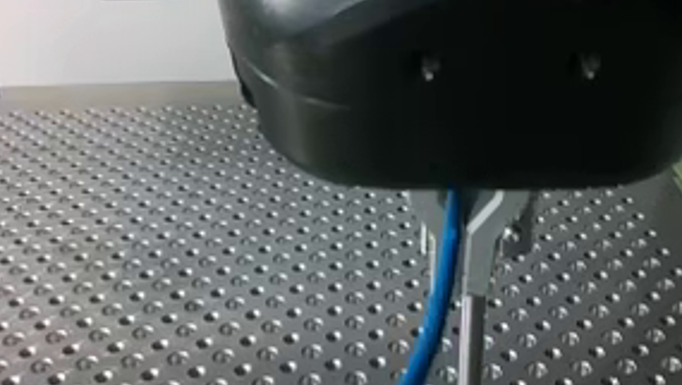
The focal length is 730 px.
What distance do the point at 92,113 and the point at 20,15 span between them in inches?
23.09

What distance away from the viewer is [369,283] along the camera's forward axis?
0.379 m

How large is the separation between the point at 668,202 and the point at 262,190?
258 millimetres

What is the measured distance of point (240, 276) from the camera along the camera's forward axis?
1.285 ft

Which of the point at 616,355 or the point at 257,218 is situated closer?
the point at 616,355

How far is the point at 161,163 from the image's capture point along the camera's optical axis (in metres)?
0.524

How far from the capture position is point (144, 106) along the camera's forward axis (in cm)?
62.4

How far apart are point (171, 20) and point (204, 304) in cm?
80.8

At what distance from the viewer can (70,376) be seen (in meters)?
0.330

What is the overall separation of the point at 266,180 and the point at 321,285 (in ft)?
0.429

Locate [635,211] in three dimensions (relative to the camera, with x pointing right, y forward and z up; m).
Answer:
(0.178, 0.428, -0.011)

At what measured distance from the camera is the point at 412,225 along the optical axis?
42.9 cm

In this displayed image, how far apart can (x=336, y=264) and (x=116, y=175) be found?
0.628ft

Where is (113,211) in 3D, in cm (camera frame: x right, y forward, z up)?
(-13.9, 46.2, -1.2)

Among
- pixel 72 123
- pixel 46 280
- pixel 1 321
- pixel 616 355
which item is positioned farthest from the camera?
pixel 72 123

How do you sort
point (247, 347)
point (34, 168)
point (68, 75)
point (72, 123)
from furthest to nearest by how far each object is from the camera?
point (68, 75)
point (72, 123)
point (34, 168)
point (247, 347)

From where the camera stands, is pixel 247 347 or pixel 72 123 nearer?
pixel 247 347

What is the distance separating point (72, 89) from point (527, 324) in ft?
1.582

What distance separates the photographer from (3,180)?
512 millimetres

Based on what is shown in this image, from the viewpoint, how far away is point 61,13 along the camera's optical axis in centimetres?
110.3

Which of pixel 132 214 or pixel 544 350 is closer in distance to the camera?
pixel 544 350

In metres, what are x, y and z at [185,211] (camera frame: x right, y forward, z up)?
(-0.095, 0.459, -0.012)

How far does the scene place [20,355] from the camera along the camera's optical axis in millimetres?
345
